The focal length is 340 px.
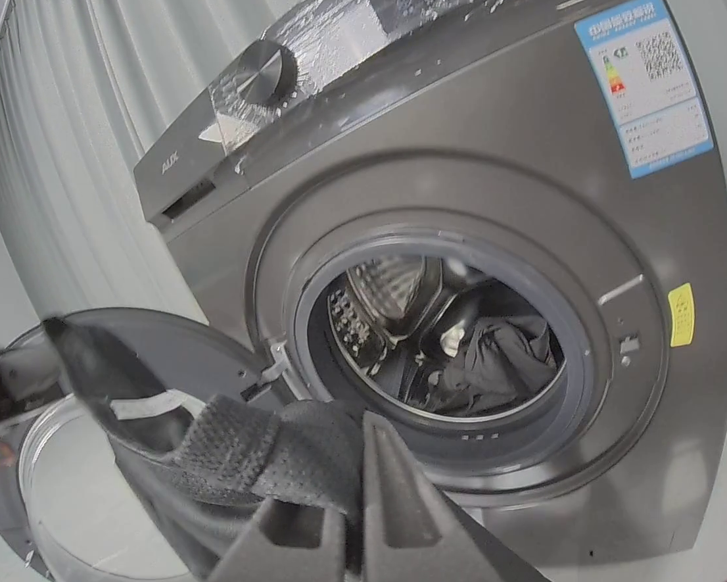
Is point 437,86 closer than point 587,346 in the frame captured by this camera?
Yes

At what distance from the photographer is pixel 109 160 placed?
1.175m

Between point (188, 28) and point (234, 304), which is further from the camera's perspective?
point (188, 28)

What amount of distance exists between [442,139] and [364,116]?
65 millimetres

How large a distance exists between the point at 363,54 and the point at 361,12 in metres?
0.036

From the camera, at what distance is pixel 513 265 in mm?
268

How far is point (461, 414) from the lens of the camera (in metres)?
0.506

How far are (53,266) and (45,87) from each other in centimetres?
134.4

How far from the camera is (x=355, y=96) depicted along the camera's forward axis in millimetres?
243

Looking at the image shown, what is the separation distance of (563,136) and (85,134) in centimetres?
184.0

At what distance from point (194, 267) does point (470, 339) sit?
466mm

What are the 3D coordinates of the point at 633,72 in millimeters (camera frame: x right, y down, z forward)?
(184, -136, 162)

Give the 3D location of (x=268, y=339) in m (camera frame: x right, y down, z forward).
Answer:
(-0.128, 0.068, 0.458)

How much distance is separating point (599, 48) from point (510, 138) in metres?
0.090

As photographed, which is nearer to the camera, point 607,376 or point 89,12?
point 607,376

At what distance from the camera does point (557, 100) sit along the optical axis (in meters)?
0.193

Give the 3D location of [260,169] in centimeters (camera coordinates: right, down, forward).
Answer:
(-10.2, -11.9, 31.5)

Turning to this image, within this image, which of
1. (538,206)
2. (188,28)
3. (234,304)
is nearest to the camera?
(538,206)

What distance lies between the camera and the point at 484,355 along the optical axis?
1.671 ft

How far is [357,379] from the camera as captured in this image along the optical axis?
50.8cm

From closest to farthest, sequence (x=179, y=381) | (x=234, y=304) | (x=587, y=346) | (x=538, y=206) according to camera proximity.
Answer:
(x=538, y=206) < (x=587, y=346) < (x=179, y=381) < (x=234, y=304)

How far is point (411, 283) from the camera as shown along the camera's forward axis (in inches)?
26.77

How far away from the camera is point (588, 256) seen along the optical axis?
0.244m
